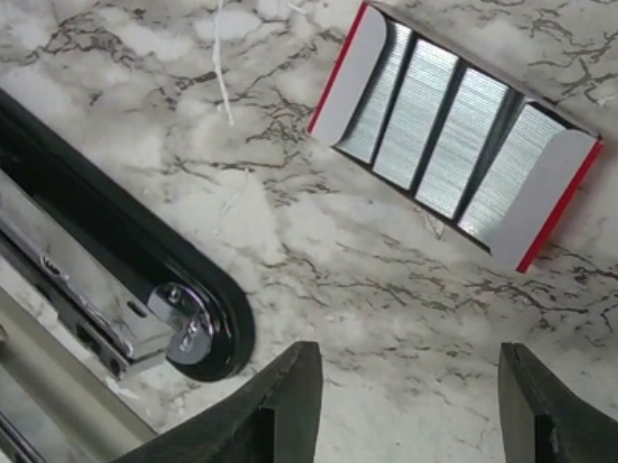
1. Roughly how far is the point at (153, 89) from the point at (317, 184) in the actual scene in mm? Tell me briefly.
Estimated: 67 mm.
2. Which object, the point at (595, 100) or the point at (504, 304), has more distance to the camera? Answer in a sentence.
That's the point at (504, 304).
3. How do the point at (478, 28) and the point at (317, 184) compare, which is closer to the camera? Answer in a sentence.
It's the point at (478, 28).
4. depth of the point at (0, 58)
Measure in mm. Tell me briefly.
Estimated at 274 mm.
